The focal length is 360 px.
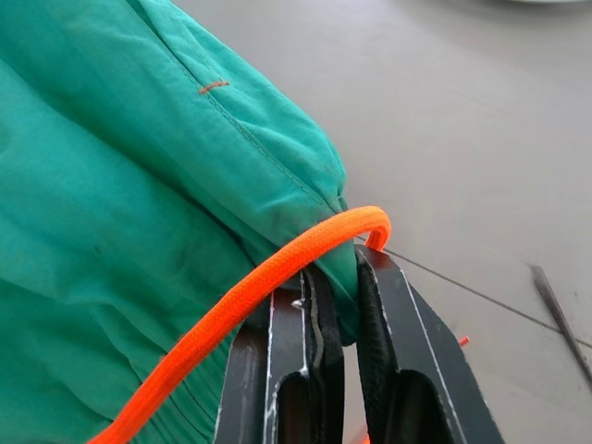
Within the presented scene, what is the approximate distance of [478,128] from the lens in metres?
0.189

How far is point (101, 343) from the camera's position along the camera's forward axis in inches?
4.22

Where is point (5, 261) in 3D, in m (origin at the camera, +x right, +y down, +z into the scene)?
(-0.080, 0.011, 0.098)

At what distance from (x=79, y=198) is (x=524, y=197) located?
18.7 cm

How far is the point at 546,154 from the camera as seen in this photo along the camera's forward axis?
184 millimetres

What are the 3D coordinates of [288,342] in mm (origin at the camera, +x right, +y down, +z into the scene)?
(-1, 21, 63)

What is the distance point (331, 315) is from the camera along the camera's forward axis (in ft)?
0.226

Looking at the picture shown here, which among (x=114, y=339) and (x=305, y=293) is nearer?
(x=305, y=293)

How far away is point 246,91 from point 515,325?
14.4 cm

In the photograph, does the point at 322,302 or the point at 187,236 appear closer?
the point at 322,302

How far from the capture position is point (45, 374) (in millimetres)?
112

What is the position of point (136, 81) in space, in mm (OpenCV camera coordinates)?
(-40, -35, 90)

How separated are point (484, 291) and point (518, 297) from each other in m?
0.015

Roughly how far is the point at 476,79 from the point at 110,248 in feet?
0.675

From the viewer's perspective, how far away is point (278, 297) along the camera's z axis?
70 millimetres

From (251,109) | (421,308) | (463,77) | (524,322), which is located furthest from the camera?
(463,77)

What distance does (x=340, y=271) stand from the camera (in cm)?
7.7

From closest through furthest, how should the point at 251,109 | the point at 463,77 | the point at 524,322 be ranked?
the point at 251,109
the point at 524,322
the point at 463,77

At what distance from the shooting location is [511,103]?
19.6 centimetres

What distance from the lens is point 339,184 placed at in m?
0.089

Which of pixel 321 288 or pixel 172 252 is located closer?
pixel 321 288

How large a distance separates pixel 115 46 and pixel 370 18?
17.6cm

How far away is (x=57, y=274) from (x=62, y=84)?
0.175 feet
